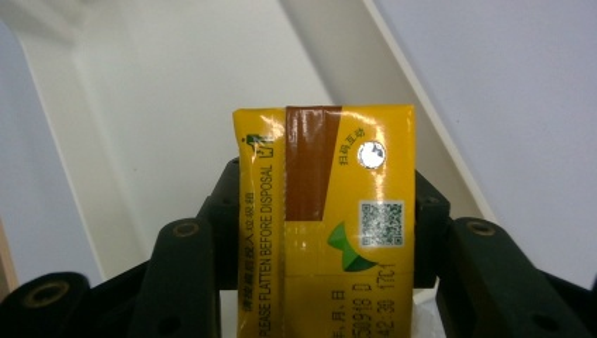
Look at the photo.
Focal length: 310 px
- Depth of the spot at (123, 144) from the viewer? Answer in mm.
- 229 millimetres or so.
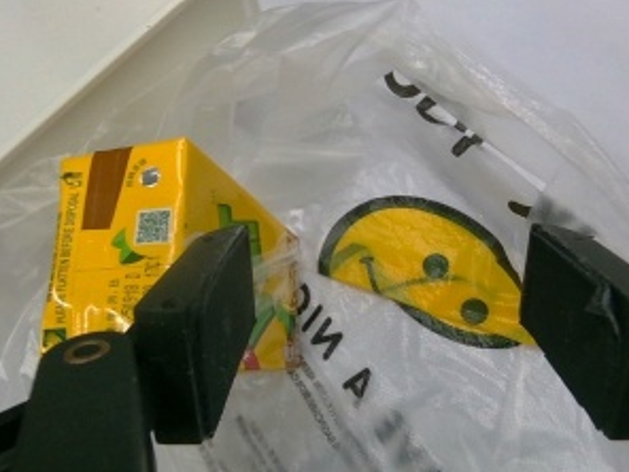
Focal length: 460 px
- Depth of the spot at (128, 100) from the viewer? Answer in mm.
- 199 millimetres or so.
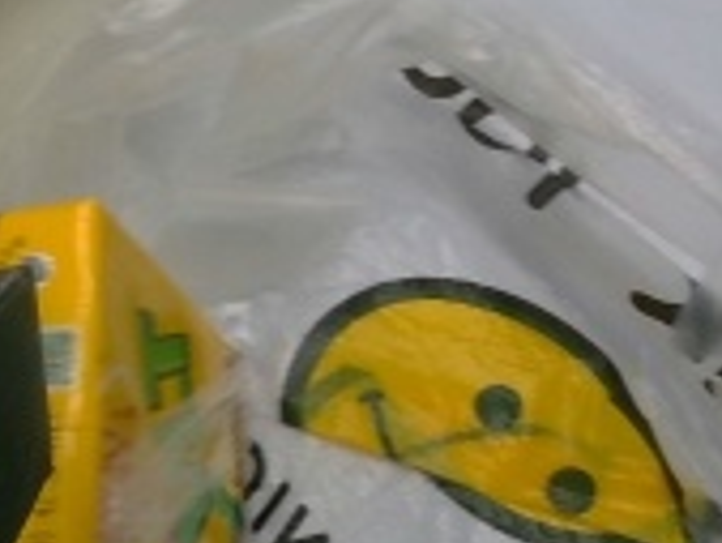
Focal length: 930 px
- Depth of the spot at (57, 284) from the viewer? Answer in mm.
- 142 millimetres or so.
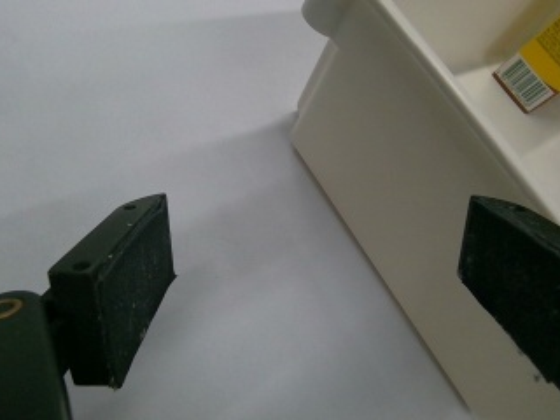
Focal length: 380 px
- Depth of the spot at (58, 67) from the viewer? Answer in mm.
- 157 millimetres or so.
